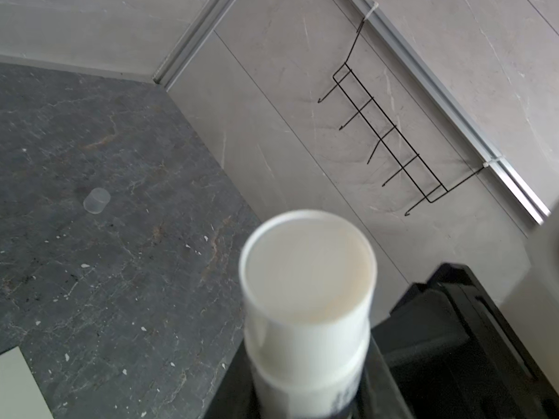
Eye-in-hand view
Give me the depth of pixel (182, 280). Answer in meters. I'd say 0.520 meters.
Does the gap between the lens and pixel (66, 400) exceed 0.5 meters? no
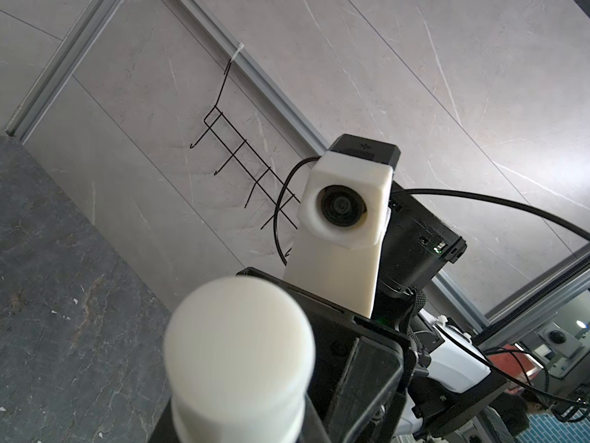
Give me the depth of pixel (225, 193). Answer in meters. I'd say 0.700 meters.
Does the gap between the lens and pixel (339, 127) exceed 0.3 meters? yes
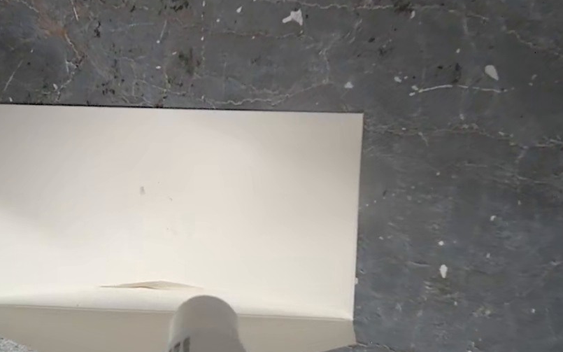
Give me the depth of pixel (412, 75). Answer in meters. I'd say 0.277 meters.
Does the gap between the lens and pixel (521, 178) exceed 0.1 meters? yes
